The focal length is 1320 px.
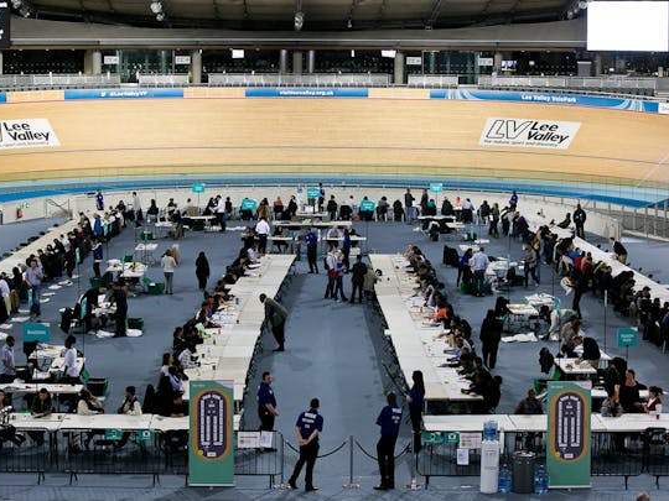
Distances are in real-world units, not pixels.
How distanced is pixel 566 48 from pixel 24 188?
33322 millimetres

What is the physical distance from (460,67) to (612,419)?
177ft

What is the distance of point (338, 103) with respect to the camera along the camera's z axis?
63.6 meters

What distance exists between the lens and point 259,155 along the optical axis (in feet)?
201

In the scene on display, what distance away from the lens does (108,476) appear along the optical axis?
65.4 ft

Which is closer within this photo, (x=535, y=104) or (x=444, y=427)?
(x=444, y=427)

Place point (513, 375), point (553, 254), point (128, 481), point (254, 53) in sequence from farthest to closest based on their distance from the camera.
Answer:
point (254, 53) → point (553, 254) → point (513, 375) → point (128, 481)

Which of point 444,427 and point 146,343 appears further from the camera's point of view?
point 146,343

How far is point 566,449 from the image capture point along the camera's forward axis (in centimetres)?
1927

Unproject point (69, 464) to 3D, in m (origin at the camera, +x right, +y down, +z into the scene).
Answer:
(-4.08, 3.31, 20.34)

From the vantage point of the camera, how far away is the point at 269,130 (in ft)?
206

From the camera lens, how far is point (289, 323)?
3153 cm

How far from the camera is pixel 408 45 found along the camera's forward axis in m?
72.7

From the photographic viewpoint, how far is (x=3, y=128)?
5942 cm

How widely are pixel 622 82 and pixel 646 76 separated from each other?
6.47 m

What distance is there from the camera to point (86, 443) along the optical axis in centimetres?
2078

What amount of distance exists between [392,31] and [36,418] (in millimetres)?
54845

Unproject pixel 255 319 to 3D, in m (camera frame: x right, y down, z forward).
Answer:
(-1.68, 1.48, 28.07)

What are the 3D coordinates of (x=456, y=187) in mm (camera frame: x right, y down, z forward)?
(5055, -2617, 54654)

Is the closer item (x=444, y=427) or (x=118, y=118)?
(x=444, y=427)

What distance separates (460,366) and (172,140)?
3936cm

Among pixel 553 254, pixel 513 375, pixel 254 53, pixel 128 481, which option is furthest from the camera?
pixel 254 53

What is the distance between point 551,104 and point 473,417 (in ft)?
136
